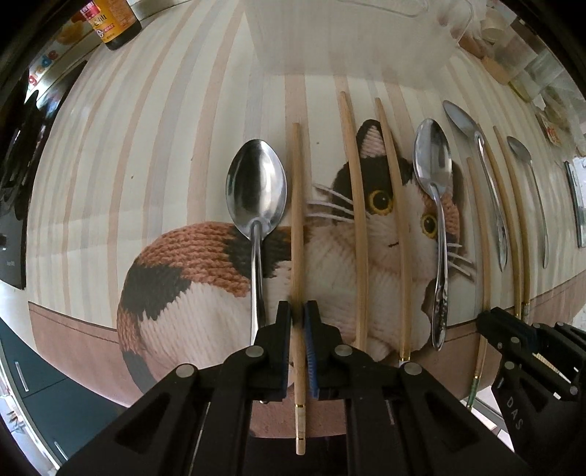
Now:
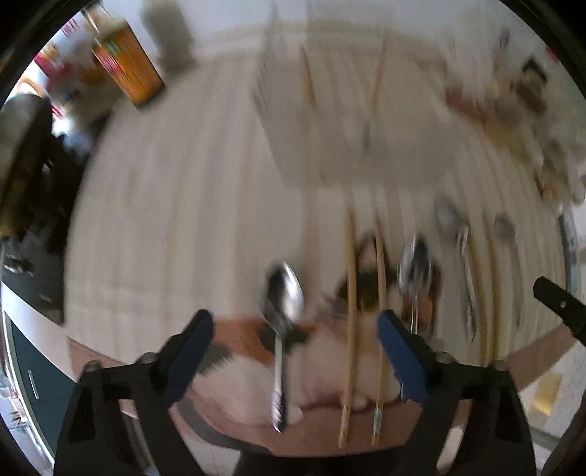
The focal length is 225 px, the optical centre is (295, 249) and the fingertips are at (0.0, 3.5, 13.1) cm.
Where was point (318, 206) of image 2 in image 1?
[305, 90]
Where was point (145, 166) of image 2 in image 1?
[112, 88]
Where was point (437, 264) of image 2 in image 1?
[458, 165]
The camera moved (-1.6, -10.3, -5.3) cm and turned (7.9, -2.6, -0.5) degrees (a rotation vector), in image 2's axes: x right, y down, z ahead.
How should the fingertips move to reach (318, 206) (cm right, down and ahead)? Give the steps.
Match in image 1: (305, 90)
Lens distortion: too large to triangulate
Depth by eye ~ 19.8 cm
Right of the camera = (x - centre x) * depth / focal length = (318 - 295) * 19.8 / 225 = 2.0 cm
Down from the camera = (y - centre y) * depth / focal length = (206 - 249) * 19.8 / 225 = -3.8 cm
From the fingertips = (right, down, depth) - fingertips = (2.0, -3.8, 19.8) - (0.0, 3.5, 13.1) = (2.0, -7.3, 6.7) cm
Between the fingers? no
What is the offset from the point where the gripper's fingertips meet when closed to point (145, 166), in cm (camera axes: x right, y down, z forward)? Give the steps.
Match in image 1: (112, 88)
Lens distortion: too large to triangulate
Depth by eye ~ 21.8 cm
Right of the camera ~ -18.5 cm
Down from the camera ~ -10.3 cm
From the fingertips = (right, down, depth) - fingertips = (-18.5, -10.3, 21.8) - (0.0, 3.5, 13.1) = (-18.5, -13.8, 8.7) cm
Between the fingers? no
